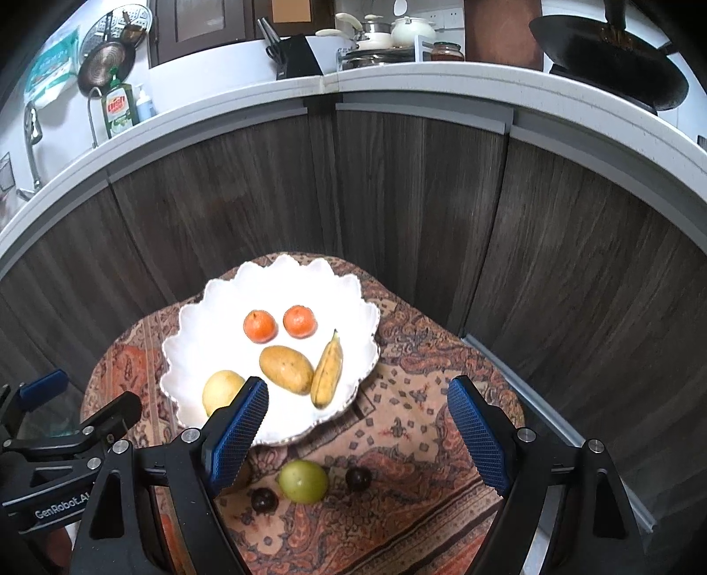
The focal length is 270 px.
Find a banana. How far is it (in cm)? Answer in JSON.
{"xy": [327, 370], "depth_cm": 30.0}
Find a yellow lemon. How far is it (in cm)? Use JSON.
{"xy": [221, 389], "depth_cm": 26.4}
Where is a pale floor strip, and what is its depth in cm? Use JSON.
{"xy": [547, 410], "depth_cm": 32.0}
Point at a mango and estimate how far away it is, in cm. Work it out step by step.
Pixel: (286, 369)
Edge pixels: (278, 386), (296, 350)
Apparent size = sqrt((296 - 278)^2 + (386 - 350)^2) = 40 px
True size: about 4.7 cm
Depth = focal length * true size / apparent size = 270 * 4.7 / 40 = 31.7 cm
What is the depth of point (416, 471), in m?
0.245
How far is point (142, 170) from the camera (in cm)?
31.9
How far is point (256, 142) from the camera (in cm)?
42.1
